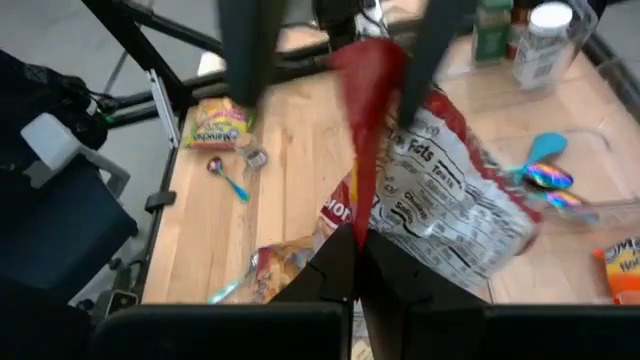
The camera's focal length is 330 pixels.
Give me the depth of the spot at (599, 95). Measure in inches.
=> 17.9 inches
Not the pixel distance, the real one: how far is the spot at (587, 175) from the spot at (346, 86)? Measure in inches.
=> 17.8 inches
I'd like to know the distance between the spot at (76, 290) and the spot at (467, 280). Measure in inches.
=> 49.0 inches
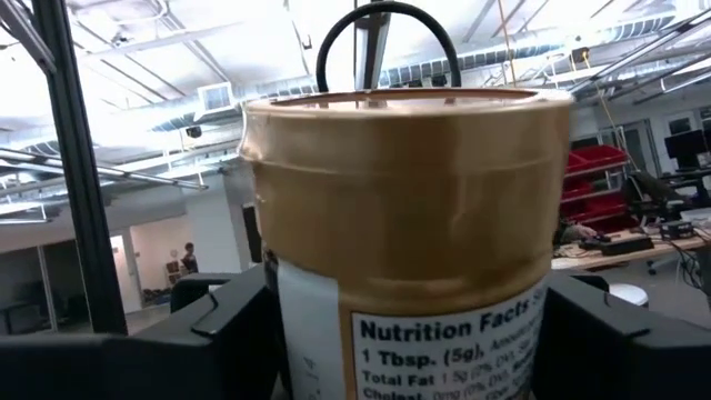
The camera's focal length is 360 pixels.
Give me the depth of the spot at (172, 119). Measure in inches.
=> 151.6 inches
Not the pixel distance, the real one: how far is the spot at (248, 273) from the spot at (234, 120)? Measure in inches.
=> 178.6 inches
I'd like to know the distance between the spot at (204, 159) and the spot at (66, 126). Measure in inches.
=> 181.5 inches
